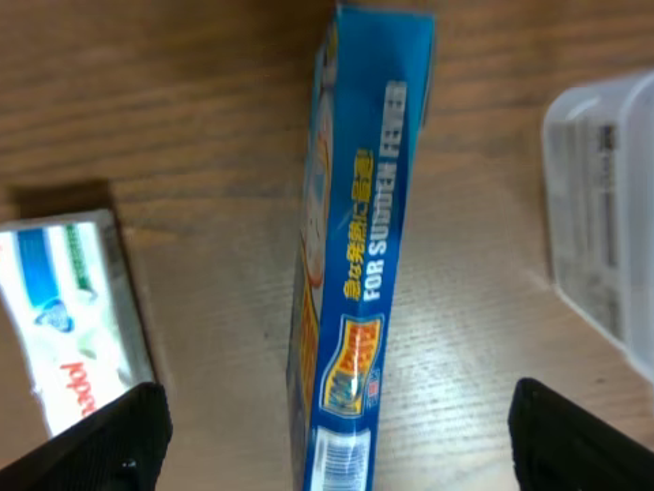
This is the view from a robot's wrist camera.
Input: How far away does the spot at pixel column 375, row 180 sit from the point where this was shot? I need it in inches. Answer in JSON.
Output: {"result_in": 4.5}
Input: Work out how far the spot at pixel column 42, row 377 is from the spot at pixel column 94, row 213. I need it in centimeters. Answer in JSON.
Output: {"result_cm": 8.3}
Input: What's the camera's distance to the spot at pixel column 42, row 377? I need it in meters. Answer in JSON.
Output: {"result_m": 0.211}
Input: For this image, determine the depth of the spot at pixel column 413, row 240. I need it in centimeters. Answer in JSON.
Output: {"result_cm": 23.1}
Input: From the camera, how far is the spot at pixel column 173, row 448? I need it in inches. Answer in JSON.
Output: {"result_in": 10.4}
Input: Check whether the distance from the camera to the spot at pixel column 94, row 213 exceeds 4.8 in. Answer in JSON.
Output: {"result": true}
